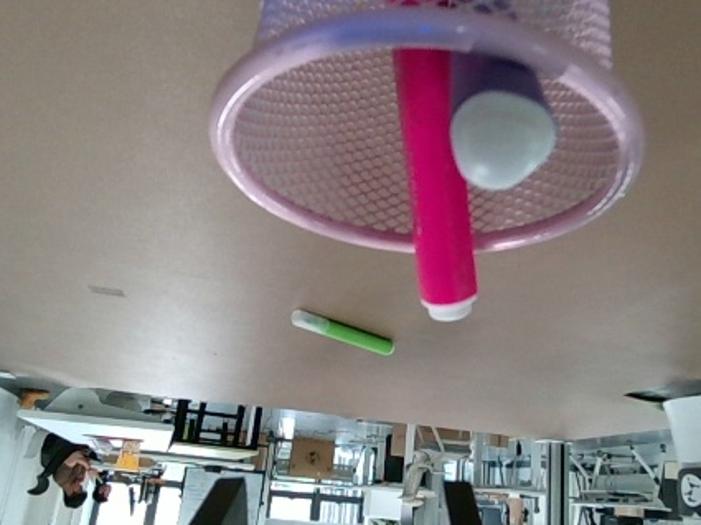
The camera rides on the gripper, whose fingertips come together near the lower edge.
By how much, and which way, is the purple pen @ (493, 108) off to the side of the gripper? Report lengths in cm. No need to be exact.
Estimate: 3cm right.
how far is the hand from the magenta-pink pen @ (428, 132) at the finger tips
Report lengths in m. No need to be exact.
I'd put it at 0.10m.
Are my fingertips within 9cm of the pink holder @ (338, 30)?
no
